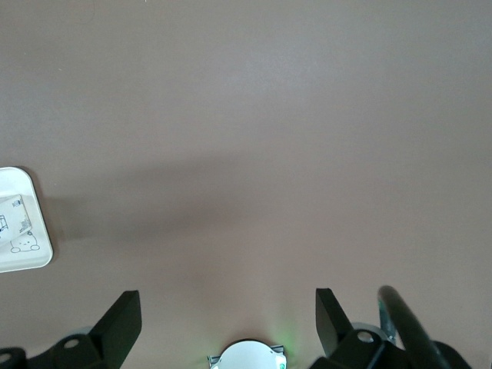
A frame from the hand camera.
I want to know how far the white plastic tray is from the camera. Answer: about 62.6 cm
